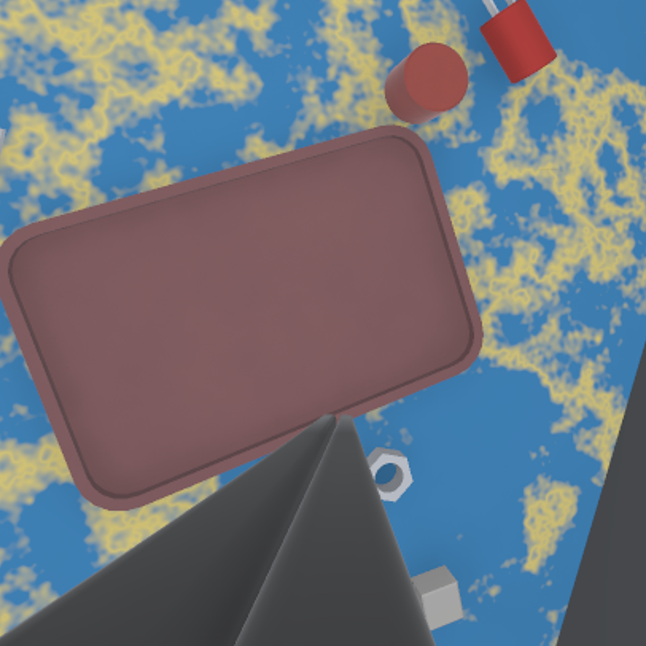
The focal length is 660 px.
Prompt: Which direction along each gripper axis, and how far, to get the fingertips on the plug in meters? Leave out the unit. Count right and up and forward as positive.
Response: [0.073, 0.148, 0.235]

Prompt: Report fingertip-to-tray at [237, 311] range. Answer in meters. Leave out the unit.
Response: 0.220

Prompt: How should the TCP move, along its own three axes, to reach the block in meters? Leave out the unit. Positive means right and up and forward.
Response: [0.029, -0.171, 0.212]

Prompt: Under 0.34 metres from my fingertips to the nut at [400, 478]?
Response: Yes.

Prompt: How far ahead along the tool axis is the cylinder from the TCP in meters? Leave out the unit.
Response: 0.207

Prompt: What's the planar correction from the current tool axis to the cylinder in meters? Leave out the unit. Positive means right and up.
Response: [0.022, 0.116]

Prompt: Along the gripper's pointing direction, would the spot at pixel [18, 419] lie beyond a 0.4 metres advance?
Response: No.

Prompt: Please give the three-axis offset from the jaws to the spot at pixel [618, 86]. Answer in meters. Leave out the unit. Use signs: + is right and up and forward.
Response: [0.149, 0.130, 0.294]

